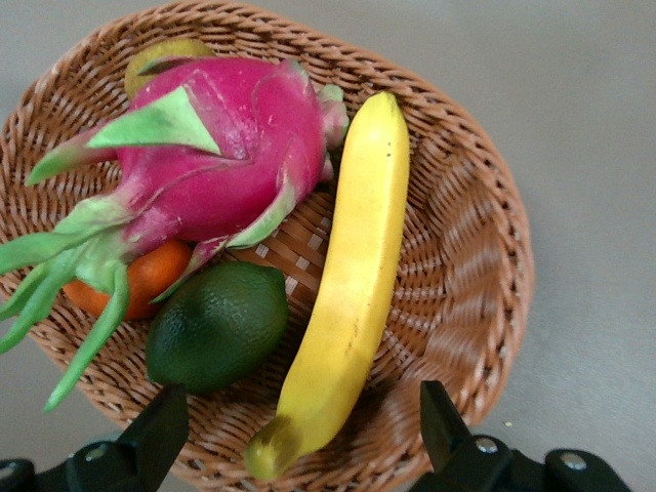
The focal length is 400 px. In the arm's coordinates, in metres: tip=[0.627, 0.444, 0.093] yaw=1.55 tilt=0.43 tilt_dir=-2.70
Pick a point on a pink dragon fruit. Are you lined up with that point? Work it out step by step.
Pink dragon fruit: pixel (221, 142)
Where the gripper would land: (315, 388)
Error right in the picture ~ -0.035 m
Error up in the picture ~ 0.110 m
Picture right, in the arm's axes = (cos(yaw), sin(yaw)) = (cos(1.55), sin(1.55)) = (0.021, 1.000)
Picture up, in the arm's axes = (-sin(yaw), cos(yaw)) = (-1.000, 0.021)
Move = error right * picture right + error up * picture up = -0.035 * (0.021, 1.000) + 0.110 * (-1.000, 0.021) = (-0.111, -0.033) m
New position = tip + move = (0.627, 0.444) + (-0.111, -0.033) = (0.516, 0.411) m
Length of the move = sqrt((-0.111)**2 + (-0.033)**2) = 0.116 m
Lined up (within 0.02 m)? 0.116 >= 0.02, so no
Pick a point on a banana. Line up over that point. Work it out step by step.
Banana: pixel (329, 371)
Where the gripper would land: (315, 388)
Error right in the picture ~ 0.006 m
Error up in the picture ~ 0.007 m
Picture right, in the arm's axes = (cos(yaw), sin(yaw)) = (cos(1.55), sin(1.55)) = (0.021, 1.000)
Picture up, in the arm's axes = (-sin(yaw), cos(yaw)) = (-1.000, 0.021)
Move = error right * picture right + error up * picture up = 0.006 * (0.021, 1.000) + 0.007 * (-1.000, 0.021) = (-0.007, 0.006) m
New position = tip + move = (0.627, 0.444) + (-0.007, 0.006) = (0.620, 0.450) m
Length of the move = sqrt((-0.007)**2 + 0.006**2) = 0.009 m
Lined up before moving (within 0.02 m)? 0.009 < 0.02, so yes
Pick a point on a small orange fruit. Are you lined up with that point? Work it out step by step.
Small orange fruit: pixel (158, 269)
Where the gripper would land: (315, 388)
Error right in the picture ~ -0.087 m
Error up in the picture ~ 0.061 m
Picture right, in the arm's axes = (cos(yaw), sin(yaw)) = (cos(1.55), sin(1.55)) = (0.021, 1.000)
Picture up, in the arm's axes = (-sin(yaw), cos(yaw)) = (-1.000, 0.021)
Move = error right * picture right + error up * picture up = -0.087 * (0.021, 1.000) + 0.061 * (-1.000, 0.021) = (-0.063, -0.086) m
New position = tip + move = (0.627, 0.444) + (-0.063, -0.086) = (0.564, 0.358) m
Length of the move = sqrt((-0.063)**2 + (-0.086)**2) = 0.107 m
Lined up (within 0.02 m)? 0.107 >= 0.02, so no
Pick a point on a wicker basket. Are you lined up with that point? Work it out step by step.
Wicker basket: pixel (456, 322)
Where the gripper would land: (315, 388)
Error right in the picture ~ 0.069 m
Error up in the picture ~ 0.030 m
Picture right, in the arm's axes = (cos(yaw), sin(yaw)) = (cos(1.55), sin(1.55)) = (0.021, 1.000)
Picture up, in the arm's axes = (-sin(yaw), cos(yaw)) = (-1.000, 0.021)
Move = error right * picture right + error up * picture up = 0.069 * (0.021, 1.000) + 0.030 * (-1.000, 0.021) = (-0.029, 0.070) m
New position = tip + move = (0.627, 0.444) + (-0.029, 0.070) = (0.598, 0.514) m
Length of the move = sqrt((-0.029)**2 + 0.070**2) = 0.076 m
Lined up (within 0.02 m)? 0.076 >= 0.02, so no
